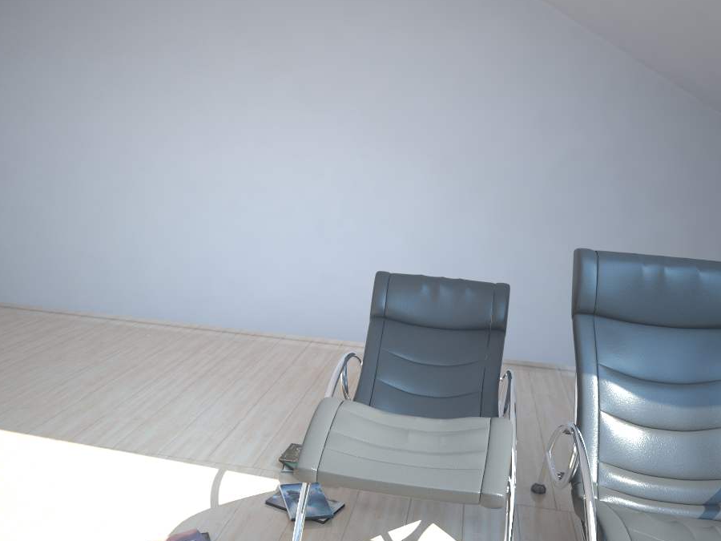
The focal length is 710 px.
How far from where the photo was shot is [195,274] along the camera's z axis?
593cm

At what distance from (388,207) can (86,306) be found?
275cm

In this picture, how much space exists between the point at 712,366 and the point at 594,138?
8.90 ft

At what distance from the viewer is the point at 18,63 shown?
5883 millimetres

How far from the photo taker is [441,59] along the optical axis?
531 cm

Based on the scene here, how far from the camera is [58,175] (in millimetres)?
5986

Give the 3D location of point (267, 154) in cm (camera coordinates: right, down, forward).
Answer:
(-73, -92, 566)

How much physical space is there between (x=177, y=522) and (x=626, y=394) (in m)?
1.95

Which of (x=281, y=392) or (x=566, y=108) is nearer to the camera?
(x=281, y=392)

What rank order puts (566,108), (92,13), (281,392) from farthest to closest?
(92,13), (566,108), (281,392)

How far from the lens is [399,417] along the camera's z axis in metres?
2.54

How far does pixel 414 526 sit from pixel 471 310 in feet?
3.79

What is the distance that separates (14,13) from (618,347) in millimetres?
5373

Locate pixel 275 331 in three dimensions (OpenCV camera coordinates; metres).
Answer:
(-0.70, 0.50, 5.89)

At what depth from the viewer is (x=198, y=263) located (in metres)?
5.90

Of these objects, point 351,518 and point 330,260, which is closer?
point 351,518

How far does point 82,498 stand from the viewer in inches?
125

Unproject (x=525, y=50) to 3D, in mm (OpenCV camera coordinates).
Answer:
(1208, -1616, 5200)

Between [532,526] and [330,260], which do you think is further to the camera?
[330,260]

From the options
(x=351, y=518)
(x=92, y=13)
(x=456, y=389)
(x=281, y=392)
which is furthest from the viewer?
(x=92, y=13)

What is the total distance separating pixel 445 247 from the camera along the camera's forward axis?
5.54 meters

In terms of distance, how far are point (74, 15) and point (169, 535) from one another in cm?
445

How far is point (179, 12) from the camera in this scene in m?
5.59
